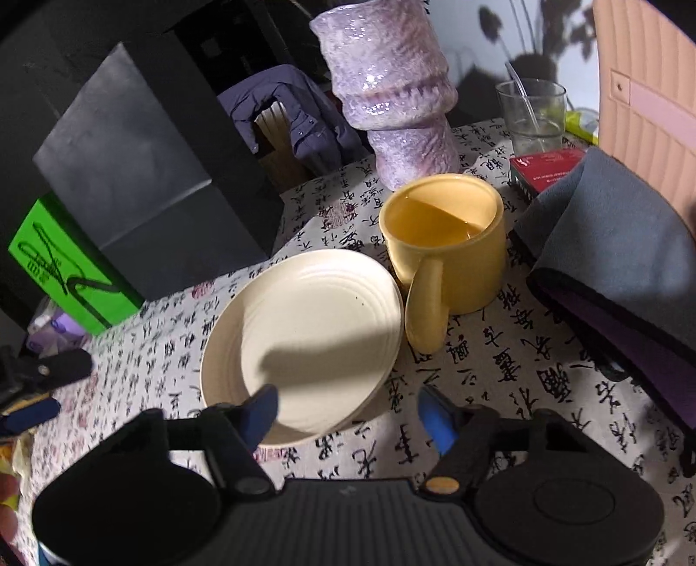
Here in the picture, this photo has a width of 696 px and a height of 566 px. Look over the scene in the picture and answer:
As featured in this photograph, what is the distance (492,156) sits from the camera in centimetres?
38.3

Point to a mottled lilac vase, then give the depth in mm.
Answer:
(391,87), 267 mm

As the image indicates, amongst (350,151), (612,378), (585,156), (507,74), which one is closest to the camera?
(612,378)

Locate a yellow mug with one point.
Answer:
(443,243)

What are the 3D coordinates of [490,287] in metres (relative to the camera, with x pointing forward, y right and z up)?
(0.237, 0.111, 0.021)

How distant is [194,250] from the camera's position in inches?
15.54

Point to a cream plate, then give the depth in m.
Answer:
(313,330), 0.307 m

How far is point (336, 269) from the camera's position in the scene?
12.66 inches

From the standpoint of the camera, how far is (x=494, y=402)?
20.7cm

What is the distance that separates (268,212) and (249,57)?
4003mm

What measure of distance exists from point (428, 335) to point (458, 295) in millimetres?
50

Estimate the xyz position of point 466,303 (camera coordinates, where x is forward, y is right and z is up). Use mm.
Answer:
(243, 92, 9)

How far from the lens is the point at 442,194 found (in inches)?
10.27

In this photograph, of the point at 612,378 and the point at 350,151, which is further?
the point at 350,151

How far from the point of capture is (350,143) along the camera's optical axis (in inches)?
38.70

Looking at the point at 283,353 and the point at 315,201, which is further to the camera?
the point at 315,201

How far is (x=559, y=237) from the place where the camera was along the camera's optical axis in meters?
0.194

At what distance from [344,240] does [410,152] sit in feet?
0.437

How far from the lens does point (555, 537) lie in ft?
0.118

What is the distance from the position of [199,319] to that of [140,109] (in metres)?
0.271
